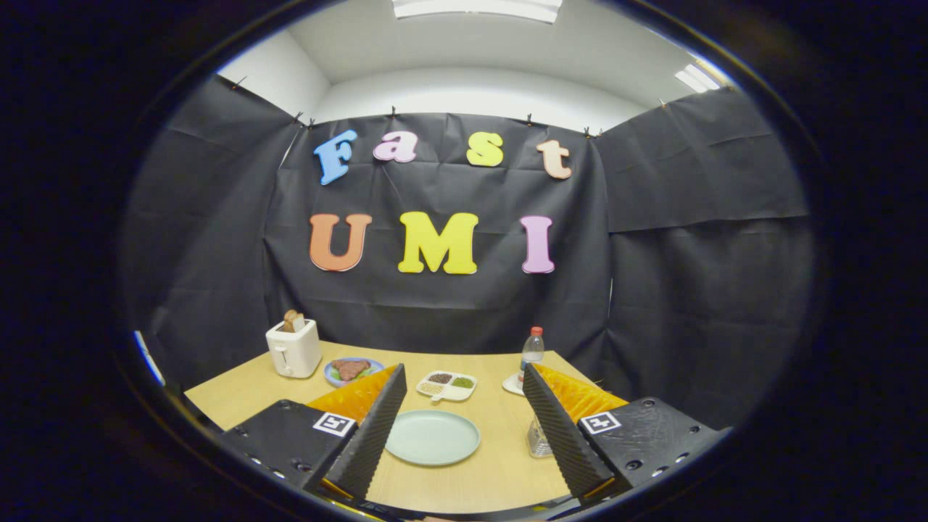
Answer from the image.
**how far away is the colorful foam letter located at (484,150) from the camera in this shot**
1099 mm

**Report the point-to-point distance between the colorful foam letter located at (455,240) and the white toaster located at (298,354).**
826 mm

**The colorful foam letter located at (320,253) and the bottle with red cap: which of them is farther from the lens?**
the colorful foam letter

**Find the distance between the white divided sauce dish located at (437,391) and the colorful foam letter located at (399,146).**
1230 mm

